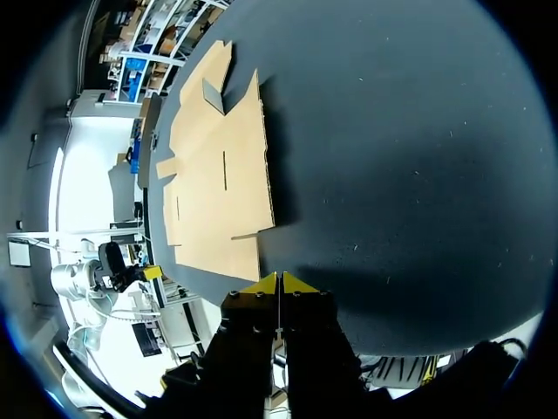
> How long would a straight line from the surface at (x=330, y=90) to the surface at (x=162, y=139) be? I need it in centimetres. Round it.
60 cm.
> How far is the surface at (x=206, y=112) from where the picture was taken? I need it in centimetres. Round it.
23 cm.
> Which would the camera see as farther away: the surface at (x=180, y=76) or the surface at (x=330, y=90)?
The surface at (x=180, y=76).
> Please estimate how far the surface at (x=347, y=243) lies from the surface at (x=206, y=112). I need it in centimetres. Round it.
25 cm.
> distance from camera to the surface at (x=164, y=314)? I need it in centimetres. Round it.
252 cm.
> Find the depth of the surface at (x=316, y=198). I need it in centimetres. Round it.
11 cm.
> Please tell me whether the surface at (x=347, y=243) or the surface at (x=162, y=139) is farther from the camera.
The surface at (x=162, y=139).
